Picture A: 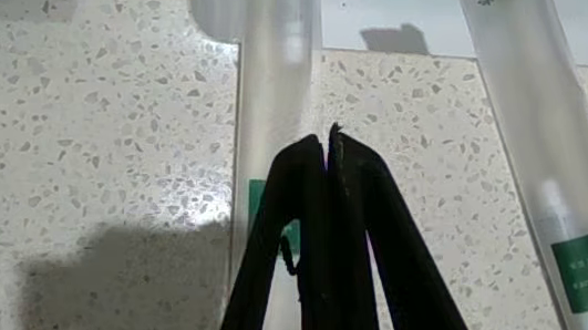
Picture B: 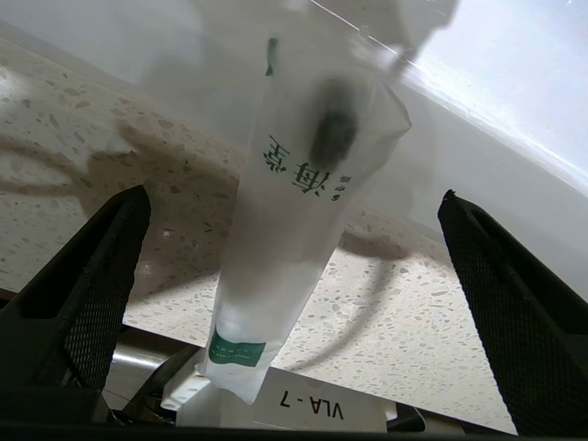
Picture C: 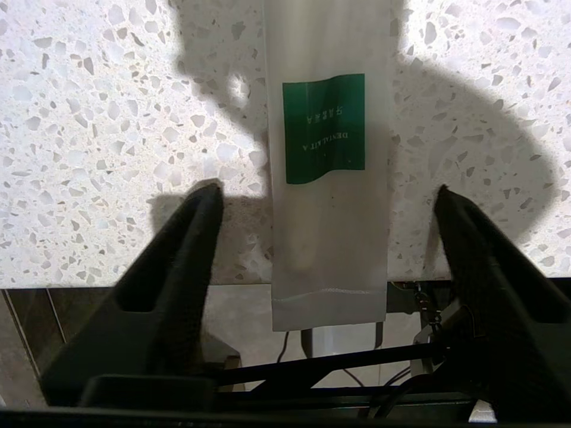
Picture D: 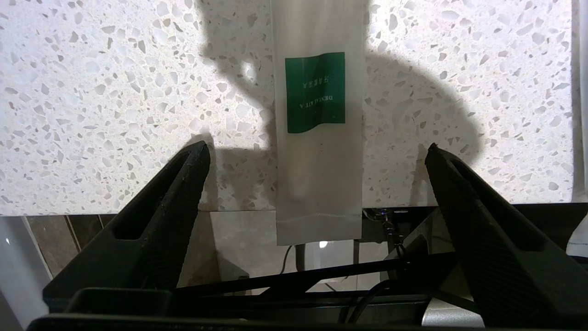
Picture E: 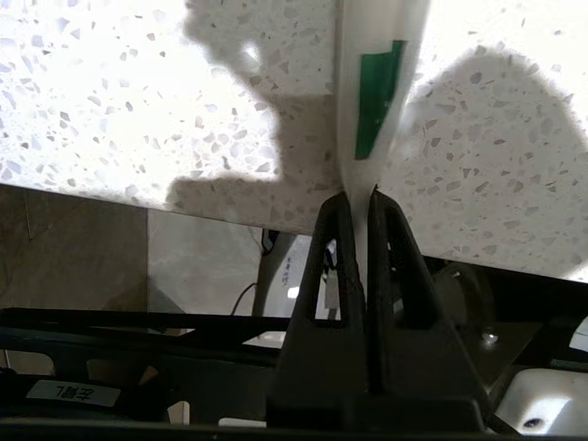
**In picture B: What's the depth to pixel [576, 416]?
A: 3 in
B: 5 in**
A

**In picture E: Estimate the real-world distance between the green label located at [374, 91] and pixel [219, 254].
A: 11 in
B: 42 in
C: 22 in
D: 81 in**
B

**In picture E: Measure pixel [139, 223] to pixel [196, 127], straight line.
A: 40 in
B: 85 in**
A

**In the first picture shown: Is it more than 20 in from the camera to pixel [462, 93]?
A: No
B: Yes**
A

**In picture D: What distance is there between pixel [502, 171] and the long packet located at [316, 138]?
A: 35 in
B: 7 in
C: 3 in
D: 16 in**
C

